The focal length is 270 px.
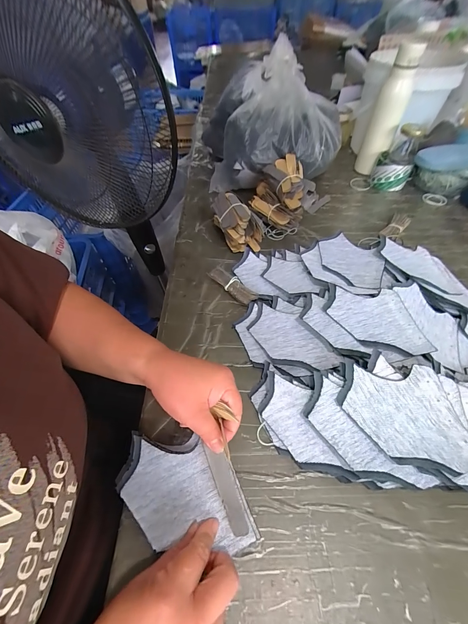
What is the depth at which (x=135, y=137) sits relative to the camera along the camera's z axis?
510mm

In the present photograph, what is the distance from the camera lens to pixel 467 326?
0.391 metres

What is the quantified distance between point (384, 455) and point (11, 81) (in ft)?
2.046

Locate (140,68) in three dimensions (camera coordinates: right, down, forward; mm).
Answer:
(-129, -337, 370)

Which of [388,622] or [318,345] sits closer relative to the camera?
[388,622]

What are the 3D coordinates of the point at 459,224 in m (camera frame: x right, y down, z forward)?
(0.470, -0.182, 0.557)

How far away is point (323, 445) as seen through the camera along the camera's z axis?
0.292m

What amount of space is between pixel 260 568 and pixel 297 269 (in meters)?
0.380

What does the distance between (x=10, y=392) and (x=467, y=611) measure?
1.350 feet

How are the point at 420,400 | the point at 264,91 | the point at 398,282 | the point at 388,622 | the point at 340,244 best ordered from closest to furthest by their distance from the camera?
the point at 388,622 → the point at 420,400 → the point at 398,282 → the point at 340,244 → the point at 264,91

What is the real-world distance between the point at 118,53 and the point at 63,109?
0.372ft

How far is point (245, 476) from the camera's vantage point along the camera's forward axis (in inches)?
11.37

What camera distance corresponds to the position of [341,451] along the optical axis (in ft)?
0.904

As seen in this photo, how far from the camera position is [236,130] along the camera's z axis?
1.809 ft

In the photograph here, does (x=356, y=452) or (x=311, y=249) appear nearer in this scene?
(x=356, y=452)

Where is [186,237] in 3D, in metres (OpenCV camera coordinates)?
(-0.094, -0.150, 0.535)

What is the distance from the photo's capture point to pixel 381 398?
11.58 inches

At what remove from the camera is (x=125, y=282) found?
1.060 metres

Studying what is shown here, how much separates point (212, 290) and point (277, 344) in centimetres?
14.9

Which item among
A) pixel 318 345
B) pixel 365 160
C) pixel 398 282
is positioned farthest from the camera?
pixel 365 160

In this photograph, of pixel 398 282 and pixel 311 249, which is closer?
pixel 398 282

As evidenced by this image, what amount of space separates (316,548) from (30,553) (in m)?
0.235

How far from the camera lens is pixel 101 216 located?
1.902ft
